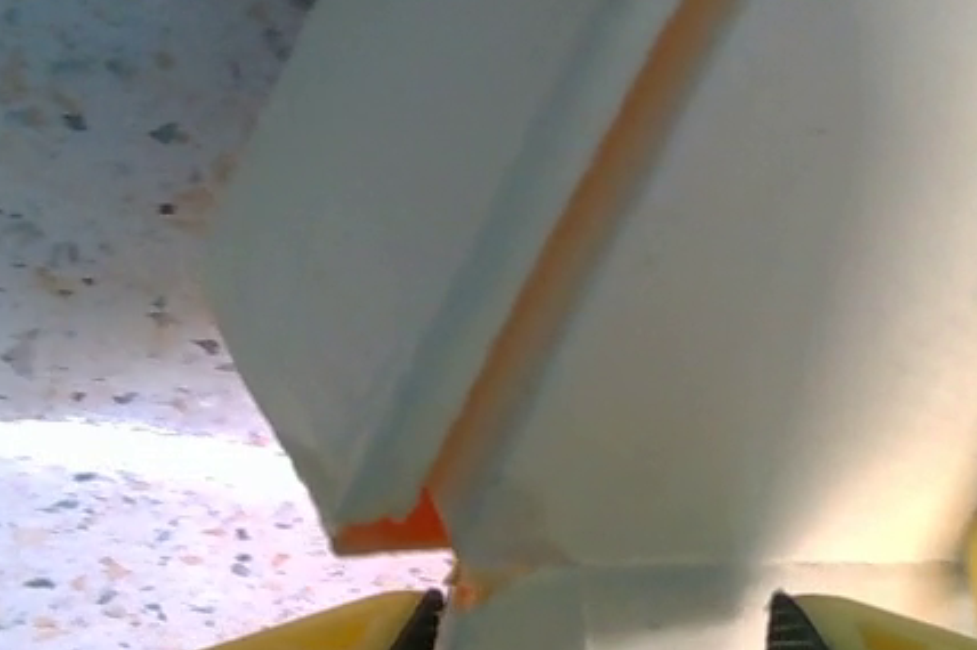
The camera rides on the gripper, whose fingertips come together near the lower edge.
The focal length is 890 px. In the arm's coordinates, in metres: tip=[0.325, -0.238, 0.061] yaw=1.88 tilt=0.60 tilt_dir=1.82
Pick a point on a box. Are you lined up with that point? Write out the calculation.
Box: at (850, 220)
Going straight down, the gripper lands at: (610, 637)
Error right in the picture ≈ 0.032 m
Error up in the picture ≈ 0.038 m
Picture right, in the arm's axes = (cos(yaw), sin(yaw)) = (cos(1.88), sin(1.88)) = (-0.304, 0.953)
Picture up, in the arm's axes = (-sin(yaw), cos(yaw)) = (-0.953, -0.304)
Move = error right · picture right + error up · picture up = 0.032 · (-0.304, 0.953) + 0.038 · (-0.953, -0.304) = (-0.046, 0.019) m
New position = tip + move = (0.325, -0.238) + (-0.046, 0.019) = (0.279, -0.219) m
Distance to move = √((-0.046)² + 0.019²) = 0.050 m
Lined up (within 0.02 m)? 0.050 ≥ 0.02, so no
